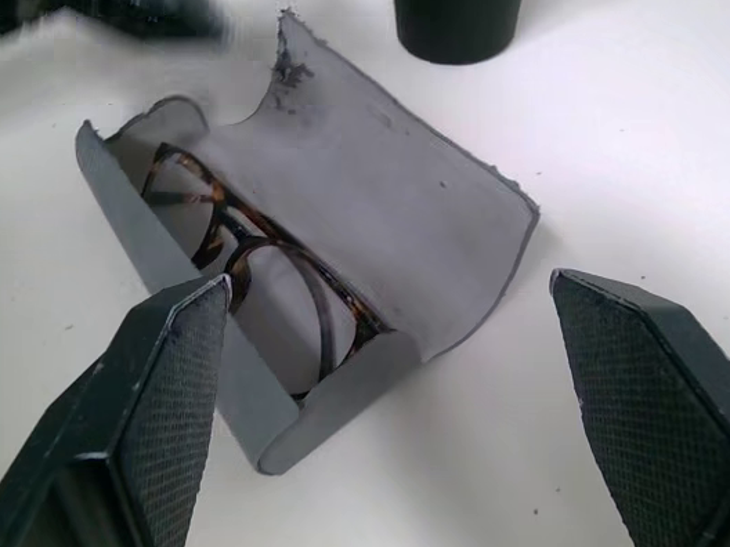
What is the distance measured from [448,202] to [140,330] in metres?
0.149

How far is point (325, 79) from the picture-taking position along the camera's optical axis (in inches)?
9.43

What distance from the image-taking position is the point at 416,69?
25.8 cm

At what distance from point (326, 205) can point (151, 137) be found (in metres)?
0.089

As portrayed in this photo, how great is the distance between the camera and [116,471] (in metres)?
0.057

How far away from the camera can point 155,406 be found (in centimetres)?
6.6

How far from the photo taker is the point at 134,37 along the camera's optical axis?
0.191 metres

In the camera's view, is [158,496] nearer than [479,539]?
Yes

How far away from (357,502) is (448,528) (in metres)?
0.025

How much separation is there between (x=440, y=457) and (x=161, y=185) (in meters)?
0.156

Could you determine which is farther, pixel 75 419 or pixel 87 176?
pixel 87 176

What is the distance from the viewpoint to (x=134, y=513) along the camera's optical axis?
0.061m

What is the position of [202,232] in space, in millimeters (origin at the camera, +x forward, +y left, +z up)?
(213, 65, 16)

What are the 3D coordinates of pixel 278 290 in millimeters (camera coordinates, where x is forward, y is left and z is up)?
(197, 31, -6)

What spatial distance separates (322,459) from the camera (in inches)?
6.32

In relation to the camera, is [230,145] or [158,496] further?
[230,145]

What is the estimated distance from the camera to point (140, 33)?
0.186 meters
